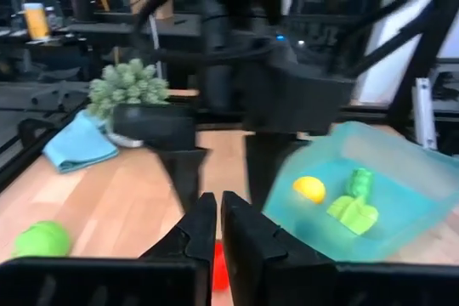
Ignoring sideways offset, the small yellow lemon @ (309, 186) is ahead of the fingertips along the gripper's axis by 9.1 inches.
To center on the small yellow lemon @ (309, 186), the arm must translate right.
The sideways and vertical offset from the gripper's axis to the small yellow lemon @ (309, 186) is 5.8 inches to the right and 4.2 inches down.
